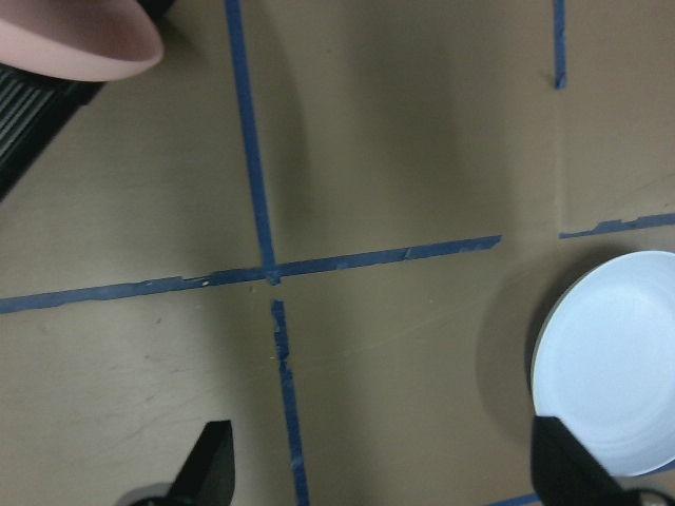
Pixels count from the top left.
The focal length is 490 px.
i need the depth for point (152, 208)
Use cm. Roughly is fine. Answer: about 34 cm
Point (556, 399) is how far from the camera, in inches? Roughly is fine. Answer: about 16 in
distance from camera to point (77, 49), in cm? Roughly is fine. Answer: about 19 cm
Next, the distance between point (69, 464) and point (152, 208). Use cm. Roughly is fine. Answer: about 20 cm
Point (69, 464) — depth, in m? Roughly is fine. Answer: about 0.35 m
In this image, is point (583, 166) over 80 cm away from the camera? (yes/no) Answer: no
